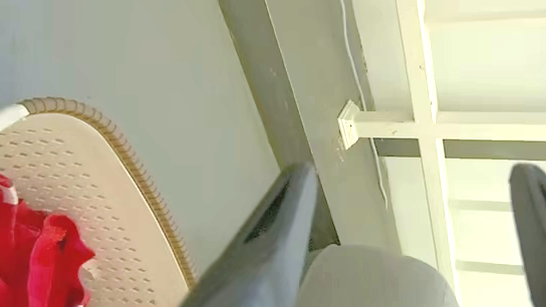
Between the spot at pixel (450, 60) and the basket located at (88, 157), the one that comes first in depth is the basket located at (88, 157).
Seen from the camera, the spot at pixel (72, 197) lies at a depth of 454 millimetres.
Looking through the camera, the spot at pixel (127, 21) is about 609 millimetres away.
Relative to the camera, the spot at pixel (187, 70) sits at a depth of 688 millimetres.
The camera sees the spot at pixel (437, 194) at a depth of 924 millimetres.
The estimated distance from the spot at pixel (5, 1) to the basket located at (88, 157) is 184 millimetres.
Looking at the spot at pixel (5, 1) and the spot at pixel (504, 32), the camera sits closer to the spot at pixel (5, 1).
